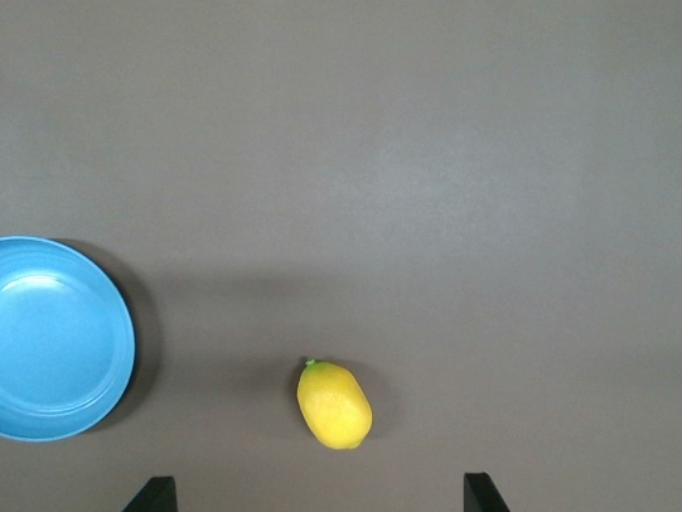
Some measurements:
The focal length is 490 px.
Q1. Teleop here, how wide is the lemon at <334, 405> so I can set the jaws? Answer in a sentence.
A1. It measures about 0.061 m.

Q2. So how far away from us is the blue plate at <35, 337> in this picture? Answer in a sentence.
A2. The depth is 0.475 m.

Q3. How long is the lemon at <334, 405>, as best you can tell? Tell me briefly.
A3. Probably 0.092 m.

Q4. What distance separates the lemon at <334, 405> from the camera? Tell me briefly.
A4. About 0.436 m from the camera.

